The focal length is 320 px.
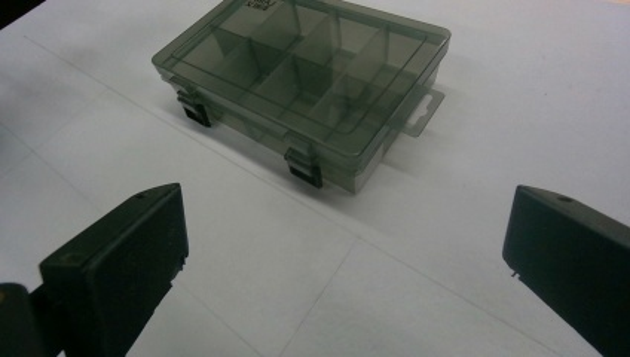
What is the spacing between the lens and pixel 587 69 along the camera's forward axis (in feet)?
0.827

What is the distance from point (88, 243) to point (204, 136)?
0.231 m

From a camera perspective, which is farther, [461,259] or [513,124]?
[513,124]

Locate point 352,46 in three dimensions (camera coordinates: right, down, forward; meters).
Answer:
(0.036, -0.122, 0.299)

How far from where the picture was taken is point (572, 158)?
218 millimetres

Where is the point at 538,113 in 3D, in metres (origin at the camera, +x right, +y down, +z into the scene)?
(0.168, -0.048, 0.240)

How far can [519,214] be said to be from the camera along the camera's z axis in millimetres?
86

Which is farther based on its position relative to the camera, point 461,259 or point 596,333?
point 461,259

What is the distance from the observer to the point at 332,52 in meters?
0.297

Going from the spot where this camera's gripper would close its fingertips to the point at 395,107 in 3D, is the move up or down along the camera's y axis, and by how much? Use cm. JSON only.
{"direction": "up", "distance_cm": 5.0}

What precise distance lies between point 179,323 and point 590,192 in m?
0.276

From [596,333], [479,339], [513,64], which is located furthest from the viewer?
[513,64]

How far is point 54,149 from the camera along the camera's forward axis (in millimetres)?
301

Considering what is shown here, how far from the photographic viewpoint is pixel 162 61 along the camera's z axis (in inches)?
10.29

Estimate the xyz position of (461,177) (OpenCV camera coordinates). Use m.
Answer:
(0.102, 0.000, 0.224)

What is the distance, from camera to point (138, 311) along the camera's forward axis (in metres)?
0.068

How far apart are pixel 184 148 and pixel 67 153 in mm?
118

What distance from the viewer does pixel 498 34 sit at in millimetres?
285

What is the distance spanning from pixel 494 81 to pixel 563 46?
0.226 feet

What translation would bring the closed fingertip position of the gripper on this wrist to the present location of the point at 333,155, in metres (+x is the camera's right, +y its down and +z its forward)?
(0.003, -0.020, 0.081)

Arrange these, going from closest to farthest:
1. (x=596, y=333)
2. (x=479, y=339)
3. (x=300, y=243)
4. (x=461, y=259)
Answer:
(x=596, y=333) → (x=479, y=339) → (x=461, y=259) → (x=300, y=243)

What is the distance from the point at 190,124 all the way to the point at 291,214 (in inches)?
5.30

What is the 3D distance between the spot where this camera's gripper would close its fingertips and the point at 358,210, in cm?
11.4

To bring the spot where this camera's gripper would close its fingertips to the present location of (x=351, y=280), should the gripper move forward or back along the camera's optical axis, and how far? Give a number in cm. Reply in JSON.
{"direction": "forward", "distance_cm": 8.9}

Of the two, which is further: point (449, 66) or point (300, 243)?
point (449, 66)

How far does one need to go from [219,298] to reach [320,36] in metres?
0.217

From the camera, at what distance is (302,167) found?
215mm
